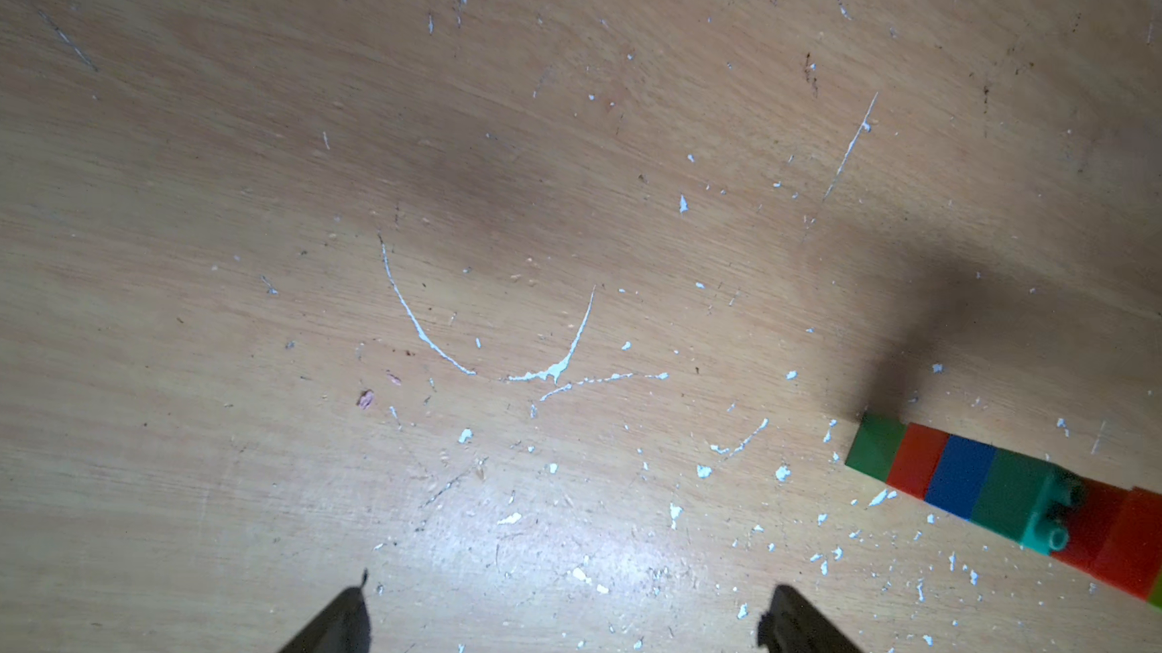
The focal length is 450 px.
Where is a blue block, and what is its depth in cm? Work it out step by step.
Location: (960, 475)
Endpoints: (946, 510), (974, 441)
Size in pixels = √((974 − 946)² + (510 − 441)²) = 74 px
Real size ≈ 3.1 cm
Distance from the camera = focal length × real size / size in pixels = 450 × 3.1 / 74 = 18.9 cm
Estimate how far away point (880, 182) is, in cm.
25.0
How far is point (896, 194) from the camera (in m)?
0.253
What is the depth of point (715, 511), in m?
0.252
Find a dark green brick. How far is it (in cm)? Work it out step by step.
Location: (880, 436)
Endpoints: (864, 473), (886, 417)
Size in pixels = √((886 − 864)² + (473 − 417)²) = 60 px
Real size ≈ 3.2 cm
Distance from the camera = focal length × real size / size in pixels = 450 × 3.2 / 60 = 24.0 cm
